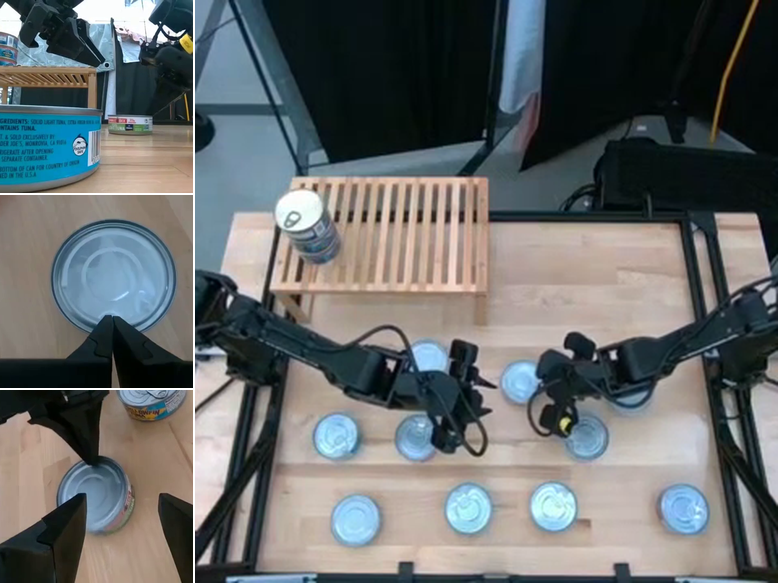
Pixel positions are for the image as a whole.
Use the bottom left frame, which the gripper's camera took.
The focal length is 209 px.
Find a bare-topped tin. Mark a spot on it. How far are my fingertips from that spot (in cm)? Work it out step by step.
Where the fingertips would meet: at (123, 505), depth ≈ 11.0 cm
Bare-topped tin: at (98, 494), depth ≈ 21.9 cm
Ahead = object depth - fingertip depth = 21.9 - 11.0 = 10.9 cm
Right of the fingertips ≈ -1.7 cm
Down from the fingertips ≈ 0.8 cm
Straight-line distance = sqrt(ahead^2 + right^2 + down^2) = sqrt(10.9^2 + (-1.7)^2 + 0.8^2) = 11.1 cm
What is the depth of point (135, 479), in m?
0.24
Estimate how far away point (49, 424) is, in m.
0.20
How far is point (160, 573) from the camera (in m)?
0.19
